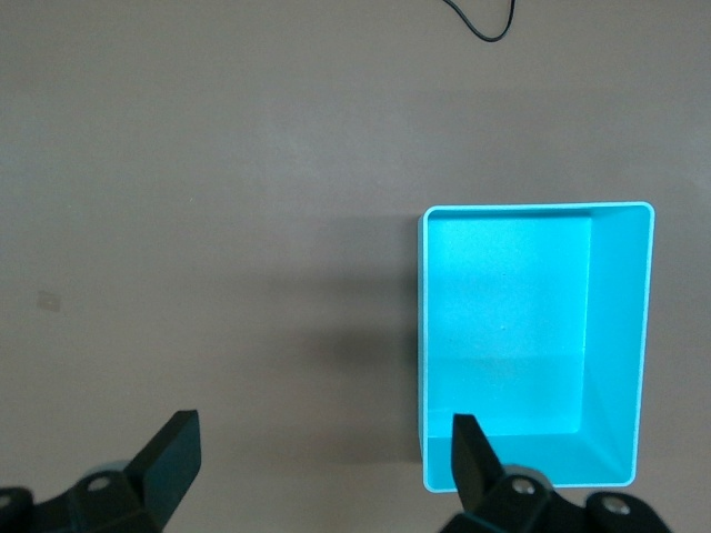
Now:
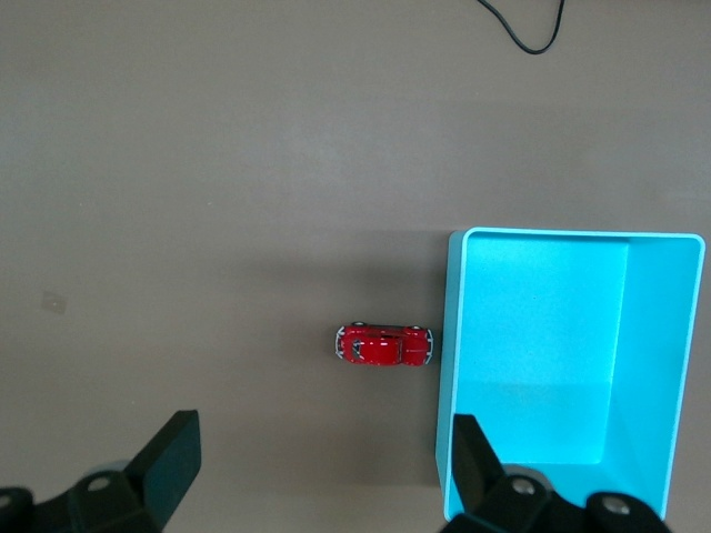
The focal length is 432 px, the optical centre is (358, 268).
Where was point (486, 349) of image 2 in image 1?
[460, 326]
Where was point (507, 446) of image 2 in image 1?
[488, 421]
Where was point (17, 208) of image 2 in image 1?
[10, 212]
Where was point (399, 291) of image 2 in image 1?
[374, 274]
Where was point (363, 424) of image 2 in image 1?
[347, 404]
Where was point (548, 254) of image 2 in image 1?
[515, 232]
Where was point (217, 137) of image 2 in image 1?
[194, 136]
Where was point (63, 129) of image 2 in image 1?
[50, 136]
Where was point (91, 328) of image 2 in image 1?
[85, 323]
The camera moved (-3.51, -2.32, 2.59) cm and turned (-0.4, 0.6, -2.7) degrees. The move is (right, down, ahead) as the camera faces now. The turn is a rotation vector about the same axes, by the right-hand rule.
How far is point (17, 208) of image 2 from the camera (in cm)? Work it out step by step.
In image 1: (10, 212)
Lens distortion: small
Corrected for the turn = (10, 212) rotated by (0.4, -0.6, 2.7) degrees = (5, 192)
Shift in y = 192 − 208 = -16 px
Pixels from centre = 192 − 268 = -76 px
Depth = (focal length × move down − pixels from centre × move ahead) ÷ shift = (432 × (-2.32) − (-76) × 2.59) ÷ (-16) = (-1002.24 − (-196.84)) ÷ (-16) = -805.4 ÷ (-16) = 50.3 cm
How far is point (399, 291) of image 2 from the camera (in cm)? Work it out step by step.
In image 1: (374, 274)
Lens distortion: small
Corrected for the turn = (374, 274) rotated by (0.4, -0.6, 2.7) degrees = (369, 272)
Shift in x = 369 − 399 = -30 px
Pixels from centre = 369 − 358 = 11 px
Depth = (focal length × move right − pixels from centre × move ahead) ÷ shift = (432 × (-3.51) − 11 × 2.59) ÷ (-30) = (-1516.32 − 28.49) ÷ (-30) = -1544.81 ÷ (-30) = 51.5 cm
